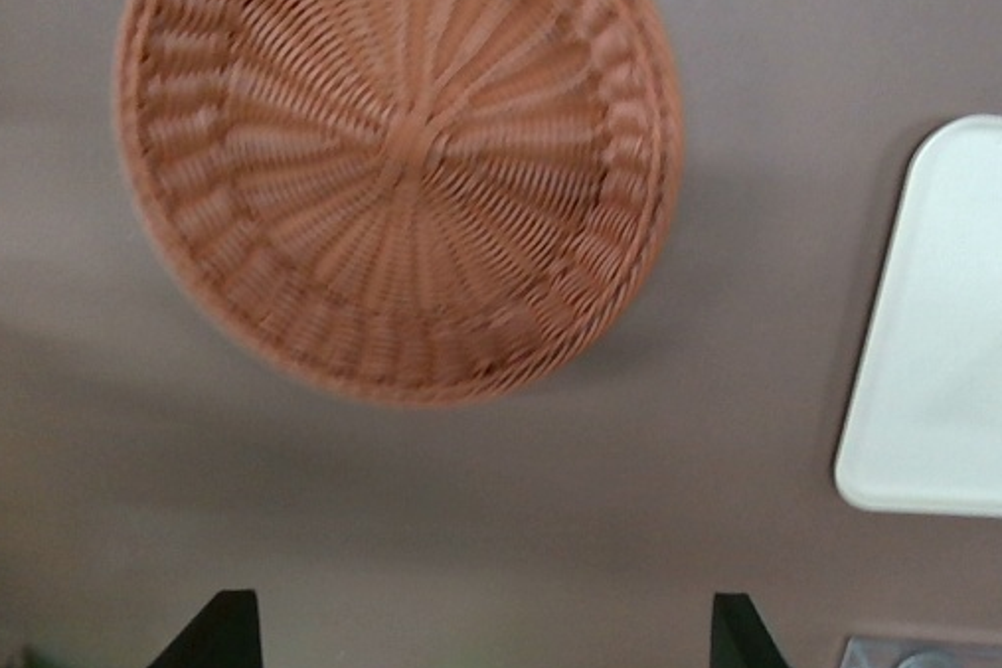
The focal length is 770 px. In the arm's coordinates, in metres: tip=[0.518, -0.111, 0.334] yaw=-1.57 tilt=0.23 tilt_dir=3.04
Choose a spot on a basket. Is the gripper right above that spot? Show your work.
Basket: pixel (400, 125)
Where the gripper would land: (537, 242)
Offset right in the picture ≈ -0.076 m
Offset up in the picture ≈ 0.067 m
Picture right, in the arm's axes = (cos(yaw), sin(yaw)) = (cos(-1.57), sin(-1.57)) = (0.001, -1.000)
Picture up, in the arm's axes = (-sin(yaw), cos(yaw)) = (1.000, 0.001)
Move = offset right × picture right + offset up × picture up = -0.076 × (0.001, -1.000) + 0.067 × (1.000, 0.001) = (0.067, 0.076) m
Target = tip + move = (0.518, -0.111) + (0.067, 0.076) = (0.585, -0.035) m
Distance to move = √(0.067² + 0.076²) = 0.101 m
Lined up (within 0.02 m)? 0.101 ≥ 0.02, so no
